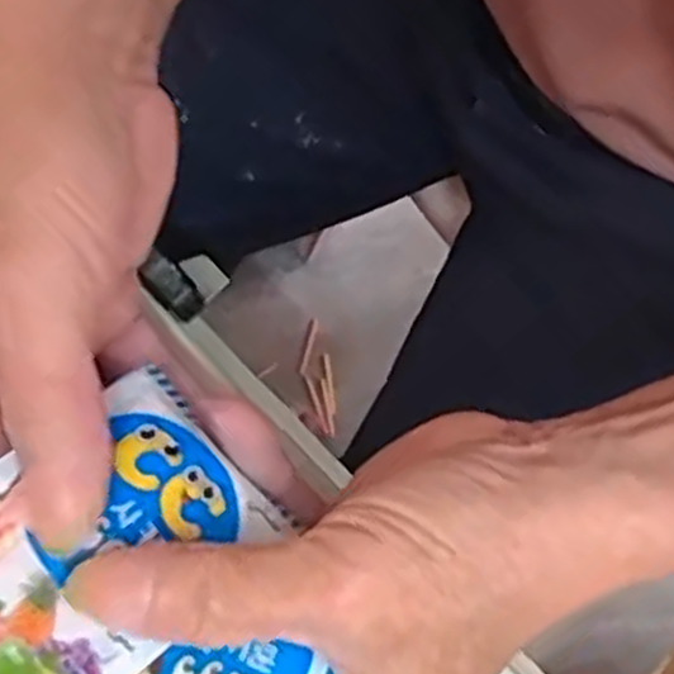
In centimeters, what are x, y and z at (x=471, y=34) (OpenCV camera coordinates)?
(5.9, -13.3, 42.4)

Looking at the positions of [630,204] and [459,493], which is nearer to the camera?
[459,493]

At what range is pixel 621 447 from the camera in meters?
0.261

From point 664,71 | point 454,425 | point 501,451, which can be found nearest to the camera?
point 501,451

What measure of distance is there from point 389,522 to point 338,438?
77.5 centimetres

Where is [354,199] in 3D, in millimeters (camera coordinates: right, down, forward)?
(10, -79, 555)

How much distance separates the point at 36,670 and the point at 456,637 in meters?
0.097

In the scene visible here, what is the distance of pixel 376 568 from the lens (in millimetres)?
225

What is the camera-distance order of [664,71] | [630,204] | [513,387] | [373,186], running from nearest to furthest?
[664,71] → [630,204] → [513,387] → [373,186]

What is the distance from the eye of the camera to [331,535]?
0.233 m

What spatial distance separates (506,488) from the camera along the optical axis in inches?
9.43

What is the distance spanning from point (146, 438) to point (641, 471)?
0.130 metres

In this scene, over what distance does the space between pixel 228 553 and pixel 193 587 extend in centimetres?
1.2

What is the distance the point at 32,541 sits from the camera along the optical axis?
235mm

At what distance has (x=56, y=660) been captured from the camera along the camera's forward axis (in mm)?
226

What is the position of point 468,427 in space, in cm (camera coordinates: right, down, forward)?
(3.7, 2.6, 27.8)

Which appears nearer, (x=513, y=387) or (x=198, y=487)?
(x=198, y=487)

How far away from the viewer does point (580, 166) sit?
431 millimetres

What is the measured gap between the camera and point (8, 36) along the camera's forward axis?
231 mm

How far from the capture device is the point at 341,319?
100.5 cm

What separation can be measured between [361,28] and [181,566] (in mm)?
342

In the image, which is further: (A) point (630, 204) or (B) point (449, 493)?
(A) point (630, 204)

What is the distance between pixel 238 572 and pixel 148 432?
0.053 meters
